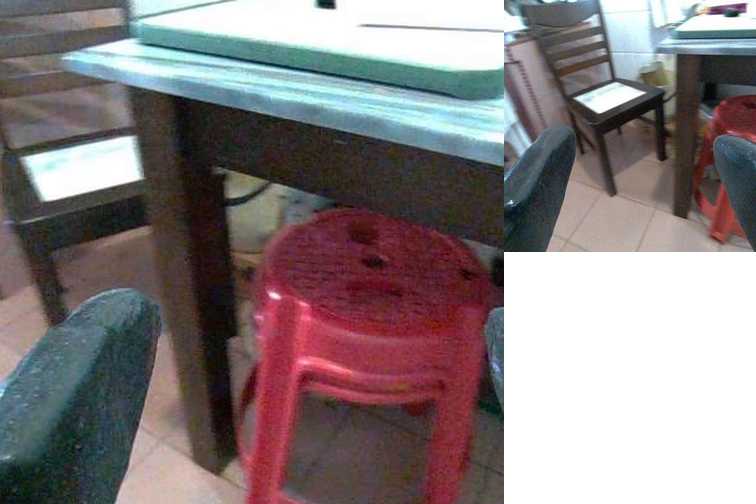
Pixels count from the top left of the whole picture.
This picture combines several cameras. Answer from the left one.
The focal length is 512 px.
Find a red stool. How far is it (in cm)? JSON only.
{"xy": [368, 360], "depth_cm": 54.3}
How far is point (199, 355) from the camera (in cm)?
72.0
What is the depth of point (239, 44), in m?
0.473
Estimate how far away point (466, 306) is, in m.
0.563
